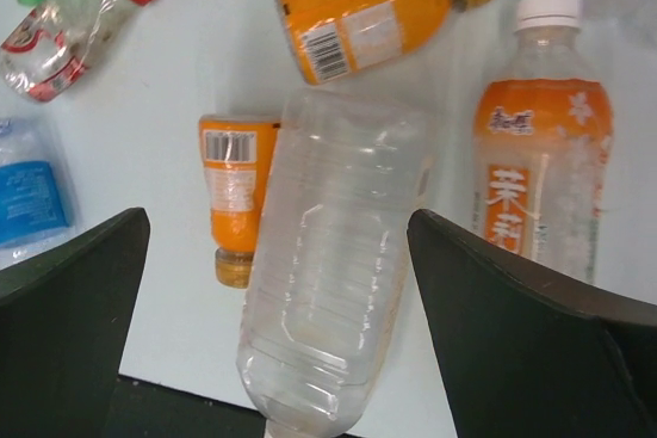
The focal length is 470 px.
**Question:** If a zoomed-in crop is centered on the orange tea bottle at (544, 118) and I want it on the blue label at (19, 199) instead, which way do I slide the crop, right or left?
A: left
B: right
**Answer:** A

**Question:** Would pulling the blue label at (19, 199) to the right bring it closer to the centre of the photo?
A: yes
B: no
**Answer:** A

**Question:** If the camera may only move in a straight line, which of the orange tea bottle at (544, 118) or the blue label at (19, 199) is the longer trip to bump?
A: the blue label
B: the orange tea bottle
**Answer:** A

